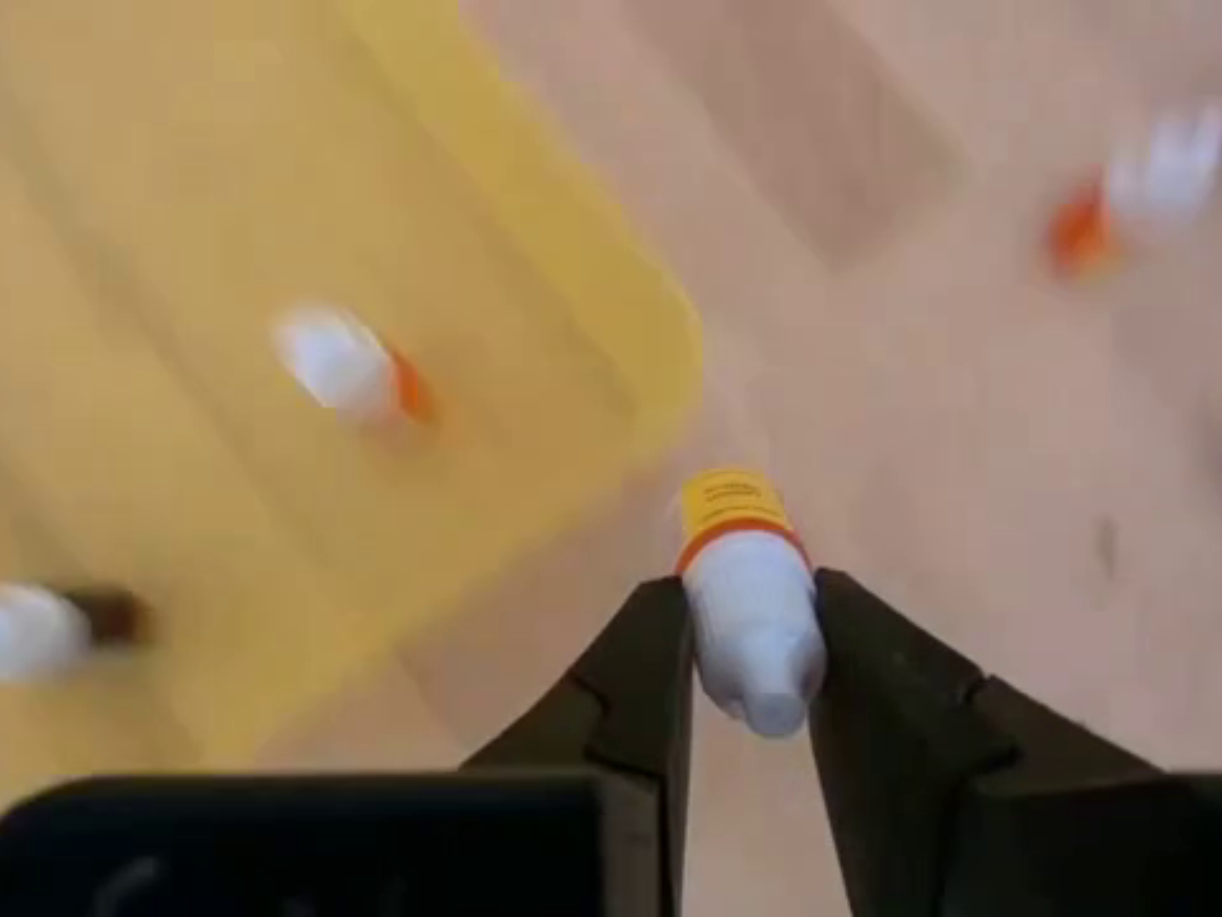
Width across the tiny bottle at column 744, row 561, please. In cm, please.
1.4 cm
